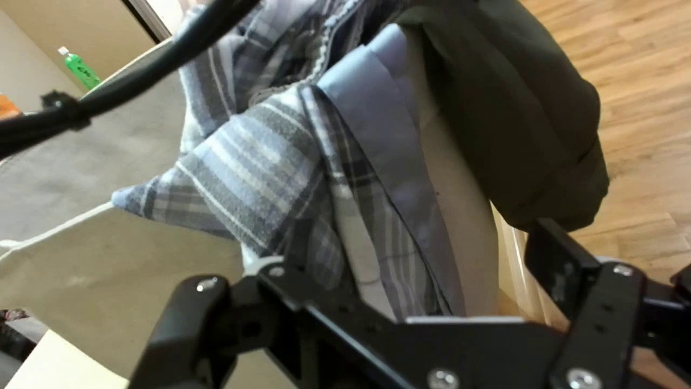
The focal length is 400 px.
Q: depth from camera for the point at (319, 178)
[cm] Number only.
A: 18.0
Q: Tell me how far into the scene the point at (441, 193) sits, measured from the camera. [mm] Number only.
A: 262
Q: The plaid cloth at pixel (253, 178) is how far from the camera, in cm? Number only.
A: 17.7
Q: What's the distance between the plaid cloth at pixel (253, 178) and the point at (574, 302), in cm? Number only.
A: 13.2
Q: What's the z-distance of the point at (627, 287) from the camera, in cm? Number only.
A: 10.7
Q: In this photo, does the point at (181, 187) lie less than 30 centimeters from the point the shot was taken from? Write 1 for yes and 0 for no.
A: 1
